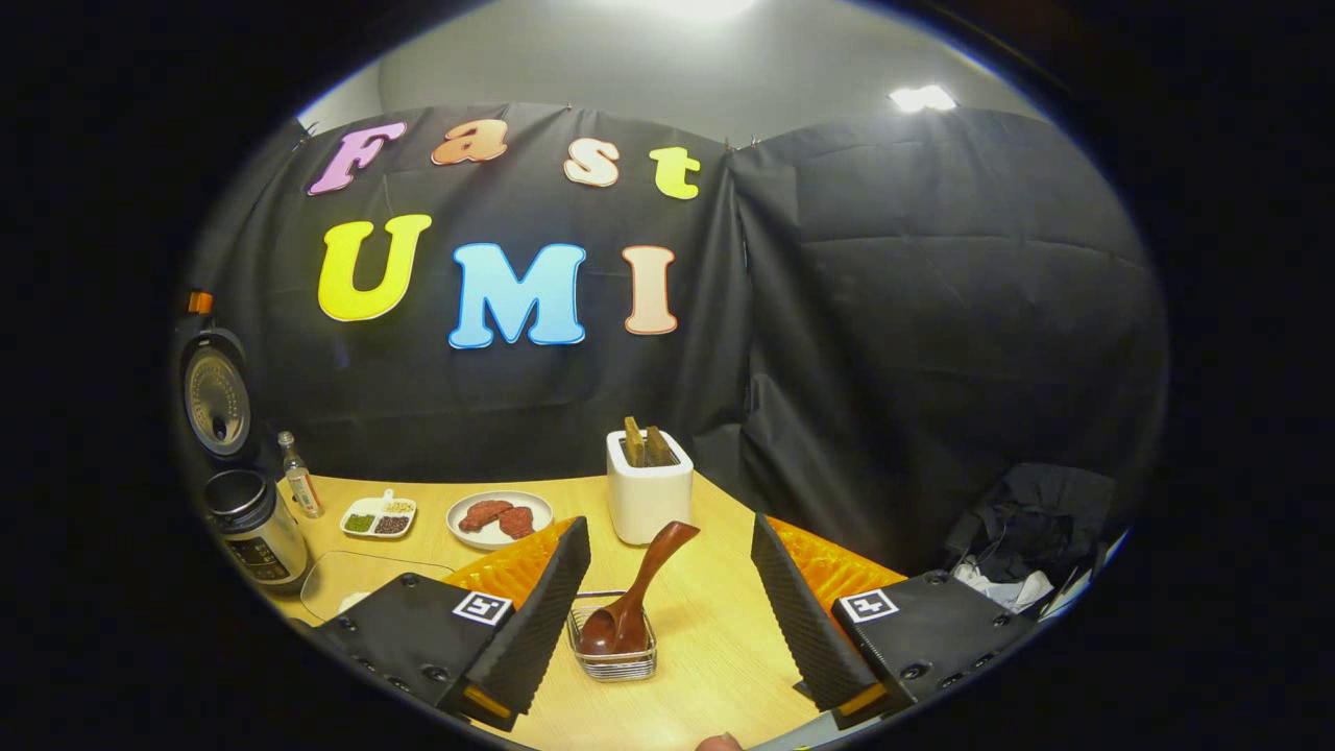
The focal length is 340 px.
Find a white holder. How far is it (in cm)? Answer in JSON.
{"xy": [647, 488], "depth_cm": 47.1}
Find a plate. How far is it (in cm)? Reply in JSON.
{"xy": [488, 538], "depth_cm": 45.2}
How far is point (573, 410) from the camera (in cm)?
87.5
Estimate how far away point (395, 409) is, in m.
0.618
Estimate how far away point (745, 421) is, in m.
1.086
